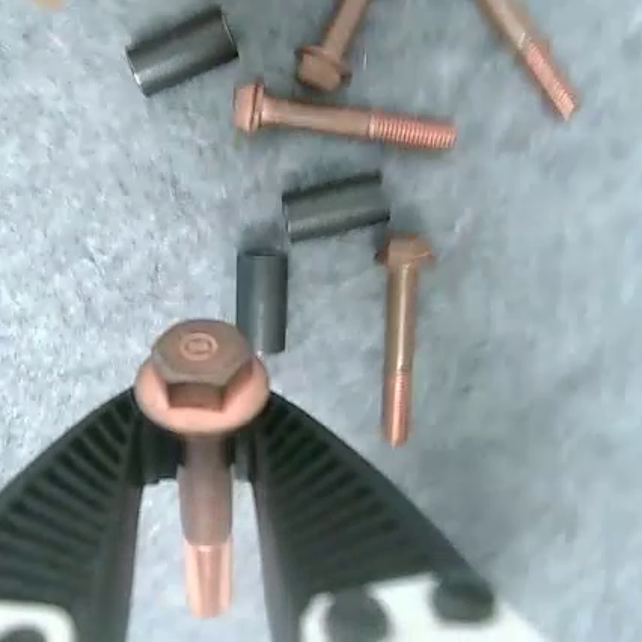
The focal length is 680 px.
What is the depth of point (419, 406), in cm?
24.9
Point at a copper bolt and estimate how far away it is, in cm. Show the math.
Position in the image: (255, 107)
Edges: (234, 105), (449, 124)
Size in pixels = sqrt((449 - 234)^2 + (124 - 105)^2) = 216 px
Physical size ≈ 7.1 cm
Depth = focal length * physical size / size in pixels = 680 * 7.1 / 216 = 22.4 cm
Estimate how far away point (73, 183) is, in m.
0.245
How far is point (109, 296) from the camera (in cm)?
25.1
